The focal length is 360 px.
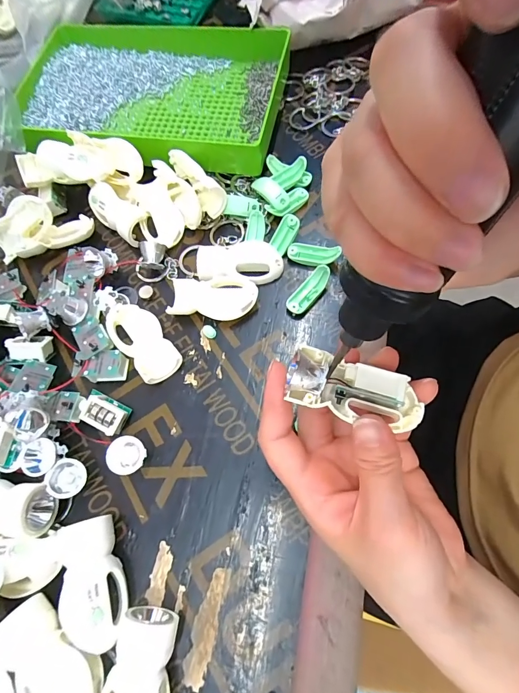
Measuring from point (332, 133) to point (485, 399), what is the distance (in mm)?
271

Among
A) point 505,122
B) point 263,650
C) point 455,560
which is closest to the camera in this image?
point 505,122

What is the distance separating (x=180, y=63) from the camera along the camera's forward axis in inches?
14.33

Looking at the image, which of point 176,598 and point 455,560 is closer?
point 455,560

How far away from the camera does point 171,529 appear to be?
0.229 m

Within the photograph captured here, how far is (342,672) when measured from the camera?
0.605ft

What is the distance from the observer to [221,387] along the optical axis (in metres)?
0.259

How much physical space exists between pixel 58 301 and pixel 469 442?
33.5 centimetres

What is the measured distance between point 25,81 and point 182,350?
0.317 meters

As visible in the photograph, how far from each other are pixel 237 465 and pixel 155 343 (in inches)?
4.03

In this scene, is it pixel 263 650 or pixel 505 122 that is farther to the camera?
pixel 263 650

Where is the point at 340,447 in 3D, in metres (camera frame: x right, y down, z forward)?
(0.046, 0.056, 0.203)

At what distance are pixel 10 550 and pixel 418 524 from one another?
22.0cm

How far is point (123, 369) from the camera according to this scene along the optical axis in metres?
0.264

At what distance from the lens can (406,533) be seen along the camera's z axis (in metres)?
0.155

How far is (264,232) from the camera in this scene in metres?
0.302

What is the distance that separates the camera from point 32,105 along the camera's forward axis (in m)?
0.347

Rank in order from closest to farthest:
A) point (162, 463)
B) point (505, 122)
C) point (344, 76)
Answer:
point (505, 122)
point (162, 463)
point (344, 76)

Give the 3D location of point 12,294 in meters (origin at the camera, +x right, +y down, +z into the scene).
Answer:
(-0.196, -0.042, 0.288)

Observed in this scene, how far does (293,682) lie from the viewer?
0.194 m

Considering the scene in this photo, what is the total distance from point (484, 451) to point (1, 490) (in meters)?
0.340

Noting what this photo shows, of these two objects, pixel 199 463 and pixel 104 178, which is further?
pixel 104 178

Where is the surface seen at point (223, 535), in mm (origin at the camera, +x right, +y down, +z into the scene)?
(-23, 117, 225)
